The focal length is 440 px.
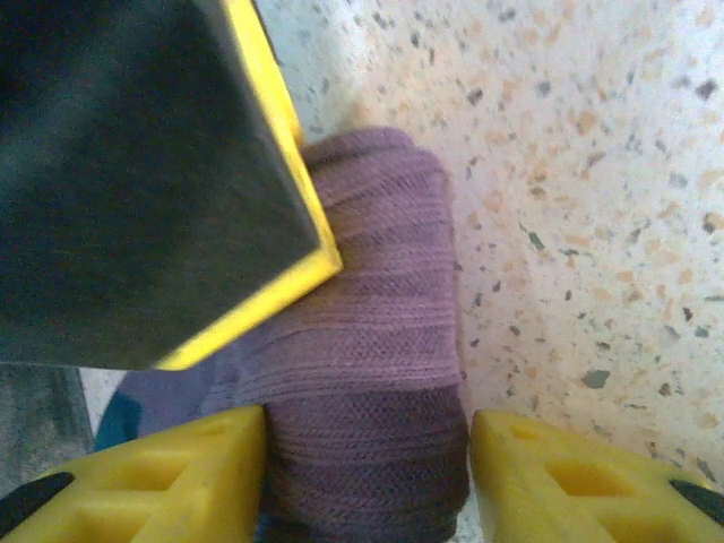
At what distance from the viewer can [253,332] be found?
0.096m

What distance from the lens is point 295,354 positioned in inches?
3.45

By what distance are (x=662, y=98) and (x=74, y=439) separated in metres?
0.328

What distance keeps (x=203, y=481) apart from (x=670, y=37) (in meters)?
0.100

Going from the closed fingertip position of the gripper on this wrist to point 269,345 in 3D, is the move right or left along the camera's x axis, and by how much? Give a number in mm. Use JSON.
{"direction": "left", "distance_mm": 21}

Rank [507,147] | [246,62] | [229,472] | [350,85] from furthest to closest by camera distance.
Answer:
1. [350,85]
2. [507,147]
3. [229,472]
4. [246,62]

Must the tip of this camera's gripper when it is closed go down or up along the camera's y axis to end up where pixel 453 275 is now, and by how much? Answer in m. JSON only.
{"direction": "up", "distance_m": 0.033}

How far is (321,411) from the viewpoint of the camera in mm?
83

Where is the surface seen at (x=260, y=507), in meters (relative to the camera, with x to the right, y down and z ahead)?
(-0.020, 0.047, 0.088)

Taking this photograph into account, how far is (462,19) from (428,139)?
0.026 m

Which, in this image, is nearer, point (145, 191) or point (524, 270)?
point (145, 191)

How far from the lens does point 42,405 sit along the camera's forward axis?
262mm

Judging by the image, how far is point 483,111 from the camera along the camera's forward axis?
93 millimetres

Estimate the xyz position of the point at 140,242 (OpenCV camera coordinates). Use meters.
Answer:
(-0.025, -0.003, 0.050)

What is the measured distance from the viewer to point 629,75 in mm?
75

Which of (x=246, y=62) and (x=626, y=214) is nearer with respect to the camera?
(x=246, y=62)

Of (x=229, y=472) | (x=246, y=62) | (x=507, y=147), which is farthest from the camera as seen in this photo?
(x=507, y=147)

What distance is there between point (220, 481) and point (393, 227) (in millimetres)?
54

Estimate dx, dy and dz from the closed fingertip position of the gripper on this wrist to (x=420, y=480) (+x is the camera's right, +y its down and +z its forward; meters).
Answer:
(0.010, 0.005, -0.011)

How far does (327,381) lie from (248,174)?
48 mm

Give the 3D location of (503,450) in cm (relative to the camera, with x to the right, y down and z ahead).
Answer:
(2.3, 2.9, 7.1)

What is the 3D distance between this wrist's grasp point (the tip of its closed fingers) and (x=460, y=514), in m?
0.037

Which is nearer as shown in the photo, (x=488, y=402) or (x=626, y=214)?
(x=626, y=214)

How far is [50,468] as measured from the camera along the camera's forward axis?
25.6 cm

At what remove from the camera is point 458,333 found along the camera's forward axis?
102 millimetres

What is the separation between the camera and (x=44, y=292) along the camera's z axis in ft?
0.168

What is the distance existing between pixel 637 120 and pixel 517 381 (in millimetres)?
55
